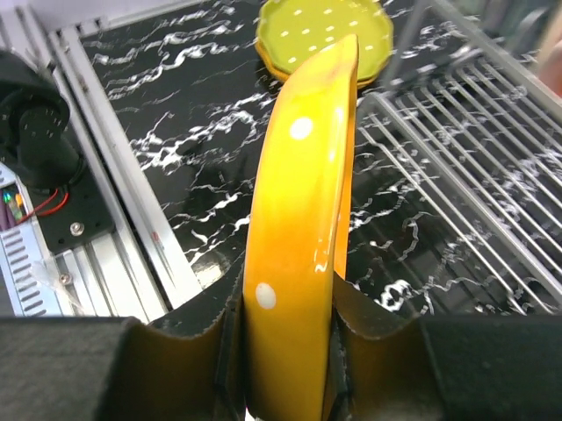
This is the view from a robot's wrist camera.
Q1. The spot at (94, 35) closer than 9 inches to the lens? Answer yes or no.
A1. No

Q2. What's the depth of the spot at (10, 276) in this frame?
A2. 14.0 inches

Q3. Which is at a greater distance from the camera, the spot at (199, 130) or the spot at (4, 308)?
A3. The spot at (199, 130)

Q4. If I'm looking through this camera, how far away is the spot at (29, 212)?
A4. 15.0 inches

